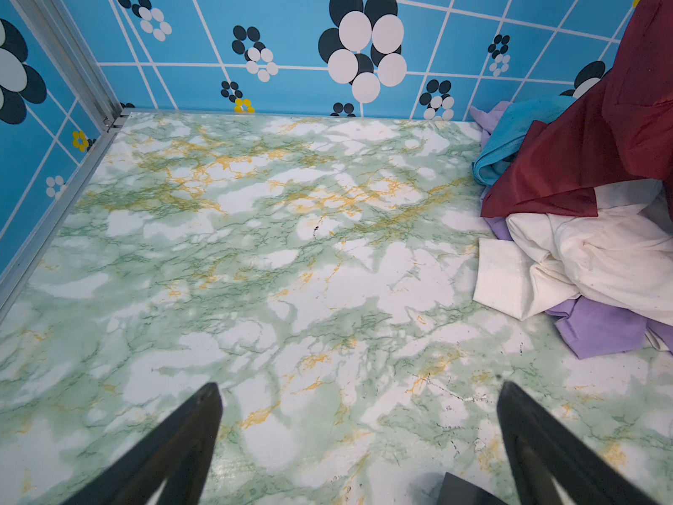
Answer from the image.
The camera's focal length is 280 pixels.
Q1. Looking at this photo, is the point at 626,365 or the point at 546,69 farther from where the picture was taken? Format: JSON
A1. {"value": "point at 546,69"}

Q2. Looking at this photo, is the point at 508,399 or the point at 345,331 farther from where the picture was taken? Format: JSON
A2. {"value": "point at 345,331"}

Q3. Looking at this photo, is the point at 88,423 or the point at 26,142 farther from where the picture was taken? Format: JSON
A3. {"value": "point at 26,142"}

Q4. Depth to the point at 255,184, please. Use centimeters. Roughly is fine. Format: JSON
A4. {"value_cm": 44}

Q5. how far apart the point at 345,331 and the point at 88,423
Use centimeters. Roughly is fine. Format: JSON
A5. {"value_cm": 24}

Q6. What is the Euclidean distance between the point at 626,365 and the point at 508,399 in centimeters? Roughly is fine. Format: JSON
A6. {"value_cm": 37}

